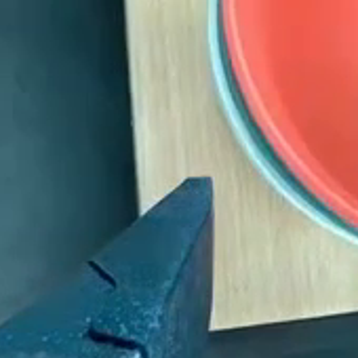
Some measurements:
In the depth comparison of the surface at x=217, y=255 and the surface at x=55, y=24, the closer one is the surface at x=217, y=255.
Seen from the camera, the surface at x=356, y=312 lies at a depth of twenty-eight centimetres.
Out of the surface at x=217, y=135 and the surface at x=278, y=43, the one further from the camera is the surface at x=217, y=135.
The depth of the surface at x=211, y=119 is twenty-eight centimetres.
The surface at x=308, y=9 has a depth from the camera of twenty centimetres.
